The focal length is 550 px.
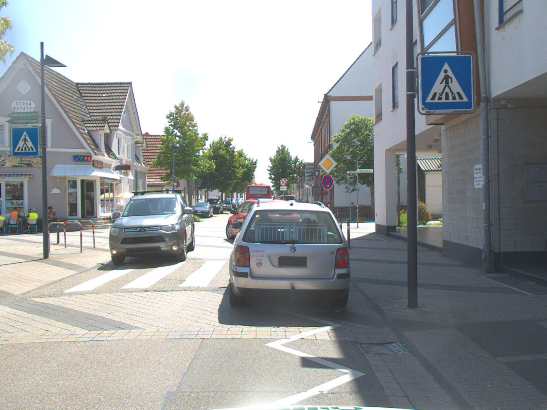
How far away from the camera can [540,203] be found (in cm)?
1039

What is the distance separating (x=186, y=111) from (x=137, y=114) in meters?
6.06

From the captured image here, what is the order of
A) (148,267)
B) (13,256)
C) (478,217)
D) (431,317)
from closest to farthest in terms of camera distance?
(431,317) < (478,217) < (148,267) < (13,256)

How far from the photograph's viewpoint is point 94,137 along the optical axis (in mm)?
33304

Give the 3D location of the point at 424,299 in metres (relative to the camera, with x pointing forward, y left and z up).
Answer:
(8.09, -2.22, -1.33)

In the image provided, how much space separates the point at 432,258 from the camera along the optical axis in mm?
13070

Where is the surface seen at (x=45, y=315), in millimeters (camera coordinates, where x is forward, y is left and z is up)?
(7695, 3125, -1455)

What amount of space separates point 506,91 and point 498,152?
113cm

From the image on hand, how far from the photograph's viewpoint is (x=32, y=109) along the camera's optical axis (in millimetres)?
30887

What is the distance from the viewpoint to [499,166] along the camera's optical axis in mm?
10376

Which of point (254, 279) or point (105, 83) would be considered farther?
point (105, 83)

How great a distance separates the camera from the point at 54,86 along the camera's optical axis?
32.7m

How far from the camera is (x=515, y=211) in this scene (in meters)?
10.4

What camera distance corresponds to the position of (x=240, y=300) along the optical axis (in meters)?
7.65

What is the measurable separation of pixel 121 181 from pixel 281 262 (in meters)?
31.3

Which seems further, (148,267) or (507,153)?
(148,267)

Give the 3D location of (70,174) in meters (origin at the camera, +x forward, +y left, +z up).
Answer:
(30.91, 11.25, 1.61)

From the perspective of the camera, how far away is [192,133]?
4426cm

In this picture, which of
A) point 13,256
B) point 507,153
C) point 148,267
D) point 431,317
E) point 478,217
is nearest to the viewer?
point 431,317

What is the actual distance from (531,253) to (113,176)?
2847cm

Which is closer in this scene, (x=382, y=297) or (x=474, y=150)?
(x=382, y=297)

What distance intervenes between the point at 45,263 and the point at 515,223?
1134 centimetres

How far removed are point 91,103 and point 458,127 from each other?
1180 inches
